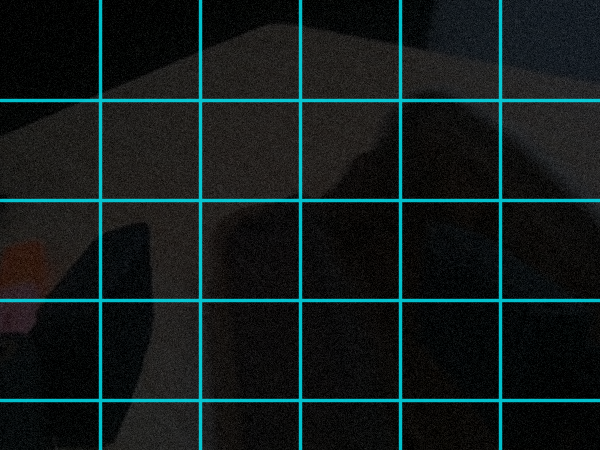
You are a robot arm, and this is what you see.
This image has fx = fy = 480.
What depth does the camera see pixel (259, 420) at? 169 millimetres
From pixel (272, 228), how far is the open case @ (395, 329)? 77 millimetres
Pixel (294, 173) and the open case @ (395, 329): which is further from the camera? pixel (294, 173)
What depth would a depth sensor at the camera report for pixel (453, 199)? 191 millimetres
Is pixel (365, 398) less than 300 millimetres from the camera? yes
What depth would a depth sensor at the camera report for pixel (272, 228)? 231 millimetres
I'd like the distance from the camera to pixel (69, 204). 348 millimetres
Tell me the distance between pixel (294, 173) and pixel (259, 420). 222 millimetres
